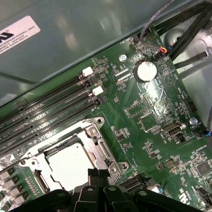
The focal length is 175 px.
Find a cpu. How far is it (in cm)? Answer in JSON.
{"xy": [68, 165], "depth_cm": 18.1}
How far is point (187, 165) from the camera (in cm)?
18.9
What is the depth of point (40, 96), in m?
0.183
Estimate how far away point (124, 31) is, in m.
0.166
